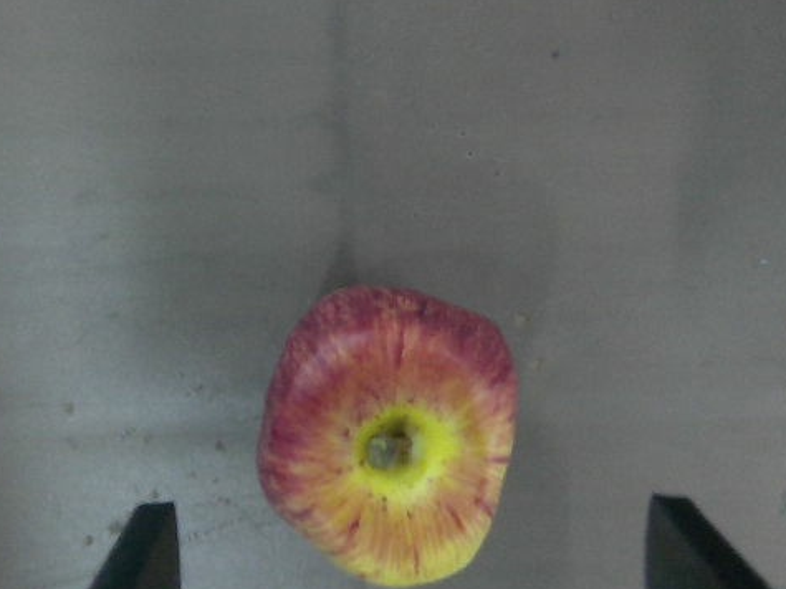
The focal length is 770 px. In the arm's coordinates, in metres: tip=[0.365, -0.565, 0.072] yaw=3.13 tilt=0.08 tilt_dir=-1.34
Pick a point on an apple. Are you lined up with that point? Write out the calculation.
Apple: pixel (389, 419)
Going straight down, the gripper lands at: (406, 506)
Offset right in the picture ≈ -0.003 m
Offset up in the picture ≈ 0.018 m
Picture right, in the arm's axes = (cos(yaw), sin(yaw)) = (cos(3.13), sin(3.13)) = (-1.000, 0.012)
Picture up, in the arm's axes = (-sin(yaw), cos(yaw)) = (-0.012, -1.000)
Move = offset right × picture right + offset up × picture up = -0.003 × (-1.000, 0.012) + 0.018 × (-0.012, -1.000) = (0.003, -0.018) m
New position = tip + move = (0.365, -0.565) + (0.003, -0.018) = (0.368, -0.583) m
Length of the move = √(0.003² + (-0.018)²) = 0.018 m
Lined up (within 0.02 m)? 0.018 < 0.02, so yes
